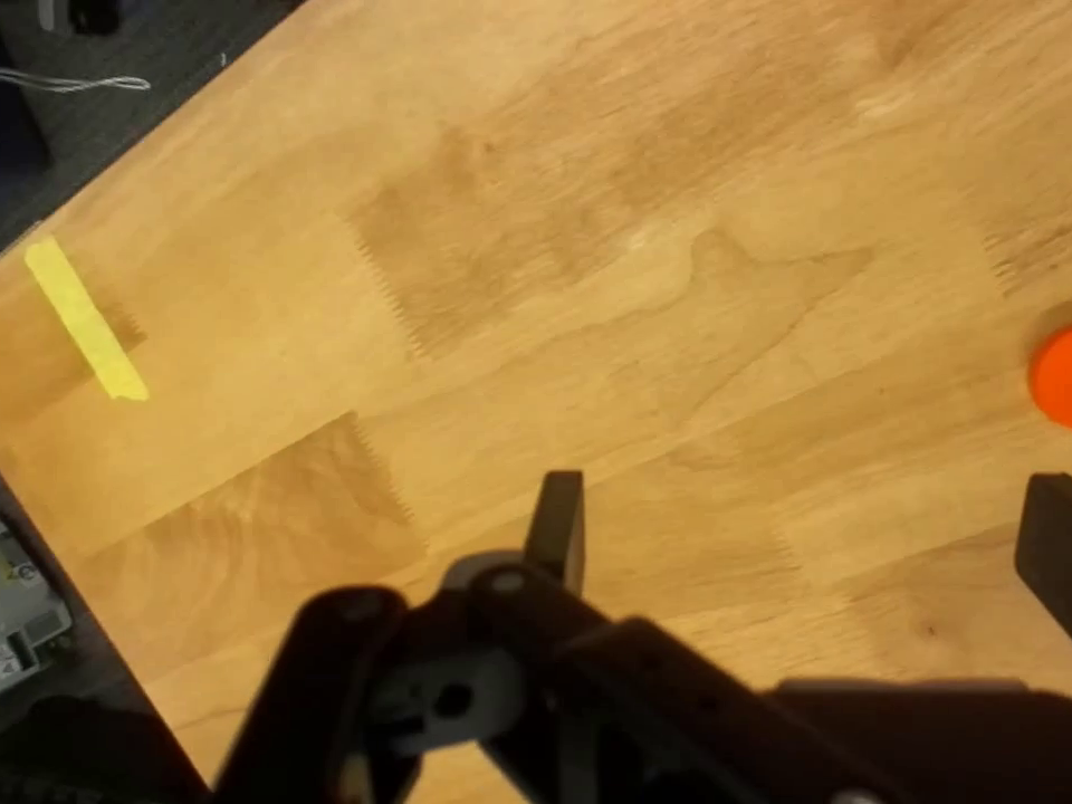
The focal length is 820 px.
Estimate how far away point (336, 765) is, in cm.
8.2
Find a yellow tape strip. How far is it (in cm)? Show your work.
Pixel: (86, 318)
Opposite edges: (35, 243), (133, 399)
Size in the image = sqrt((133 - 35)**2 + (399 - 243)**2) = 184 px
Real size ~ 8.7 cm
Distance from the camera = focal length * real size / size in the image = 820 * 8.7 / 184 = 38.8 cm
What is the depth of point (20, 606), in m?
1.493
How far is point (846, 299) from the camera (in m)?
0.296
